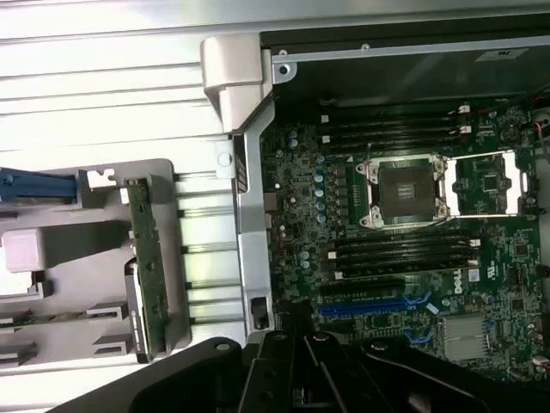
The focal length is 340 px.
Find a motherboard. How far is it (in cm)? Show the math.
Pixel: (401, 208)
Edges: (398, 106), (406, 340)
Apparent size = sqrt((406 - 398)^2 + (340 - 106)^2) = 234 px
Real size: about 24.7 cm
Depth = focal length * real size / apparent size = 340 * 24.7 / 234 = 35.9 cm
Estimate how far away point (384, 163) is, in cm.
35.3
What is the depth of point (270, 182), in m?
0.35
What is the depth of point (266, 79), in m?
0.20
